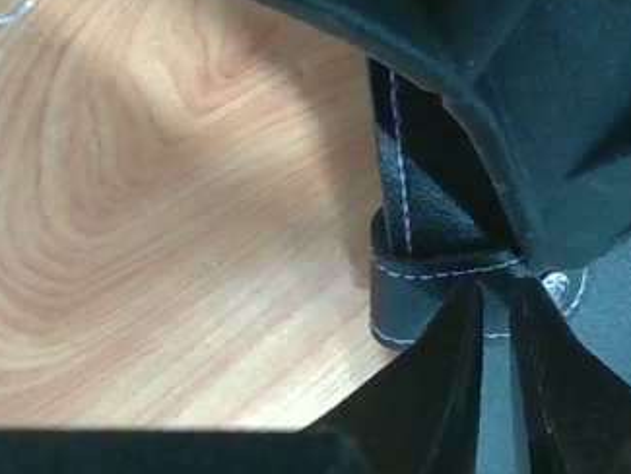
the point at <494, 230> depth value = 0.146 m
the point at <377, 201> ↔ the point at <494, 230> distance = 0.025 m
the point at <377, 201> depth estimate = 0.161 m
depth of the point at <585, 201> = 0.124 m
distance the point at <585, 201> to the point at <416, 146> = 0.029 m
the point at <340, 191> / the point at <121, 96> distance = 0.041 m
